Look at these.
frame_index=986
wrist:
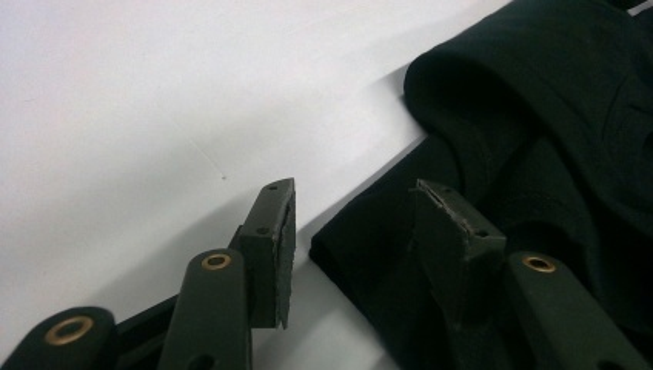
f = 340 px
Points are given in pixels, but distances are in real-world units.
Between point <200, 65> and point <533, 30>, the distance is 16.4 centimeters.
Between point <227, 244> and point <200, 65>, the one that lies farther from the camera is point <200, 65>.
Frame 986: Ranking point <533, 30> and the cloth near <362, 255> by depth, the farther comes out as point <533, 30>.
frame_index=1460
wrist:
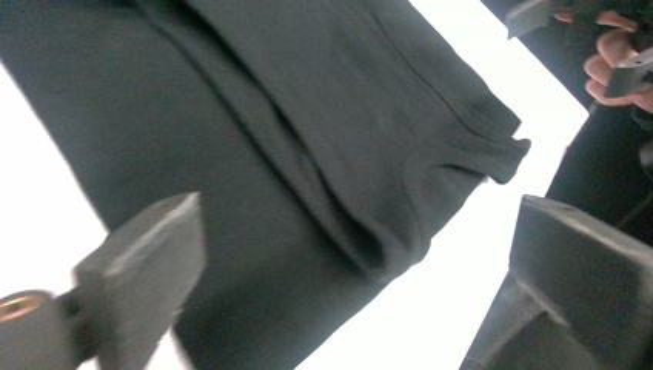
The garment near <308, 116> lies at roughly 21.3 centimeters from the camera.
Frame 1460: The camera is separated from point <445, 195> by 23.6 centimeters.
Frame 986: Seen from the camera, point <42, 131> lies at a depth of 11.6 centimeters.
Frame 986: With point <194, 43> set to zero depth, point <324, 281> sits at -3.4 centimeters.
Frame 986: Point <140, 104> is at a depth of 13.2 centimeters.
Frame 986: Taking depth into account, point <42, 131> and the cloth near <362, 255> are 12.0 centimeters apart.
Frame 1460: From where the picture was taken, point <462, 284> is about 20.9 centimeters away.
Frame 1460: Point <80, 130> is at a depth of 14.3 centimeters.
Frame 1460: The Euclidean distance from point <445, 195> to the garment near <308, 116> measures 11.0 centimeters.
